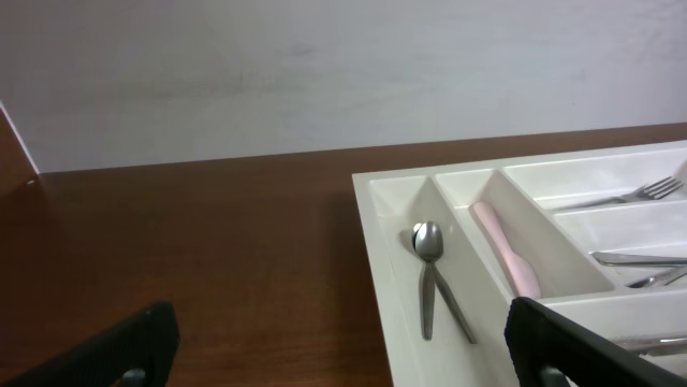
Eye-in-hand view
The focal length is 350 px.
Query: How deep is the spoon at (427, 240) relative to the fingertips, in the gripper's pointing direction?
Result: 23.1 centimetres
Query: how far left or right do the fingers have to go to be in line with the spoon at (427, 240)
Result: right by 8.6 centimetres
